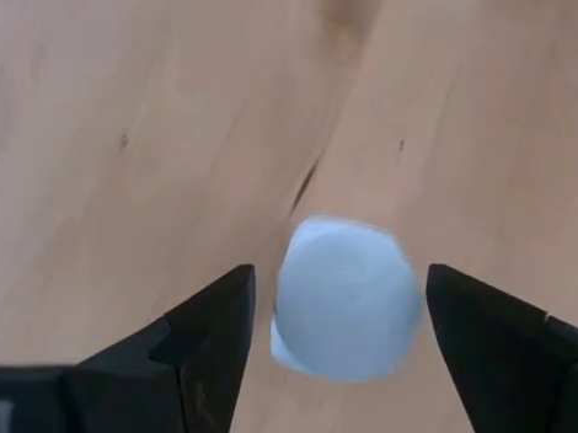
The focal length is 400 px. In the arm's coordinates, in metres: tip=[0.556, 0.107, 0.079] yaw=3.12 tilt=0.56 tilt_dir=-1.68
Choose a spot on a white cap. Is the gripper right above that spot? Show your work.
White cap: at (344, 295)
Where the gripper would land: (347, 289)
Gap right in the picture ≈ -0.001 m
Gap up in the picture ≈ -0.002 m
Picture right, in the arm's axes = (cos(yaw), sin(yaw)) = (cos(3.12), sin(3.12)) = (-1.000, 0.022)
Picture up, in the arm's axes = (-sin(yaw), cos(yaw)) = (-0.022, -1.000)
Move = gap right × picture right + gap up × picture up = -0.001 × (-1.000, 0.022) + (-0.002) × (-0.022, -1.000) = (0.001, 0.002) m
New position = tip + move = (0.556, 0.107) + (0.001, 0.002) = (0.557, 0.109) m
Length of the move = √(0.001² + 0.002²) = 0.002 m
Lined up (within 0.02 m)? 0.002 < 0.02, so yes
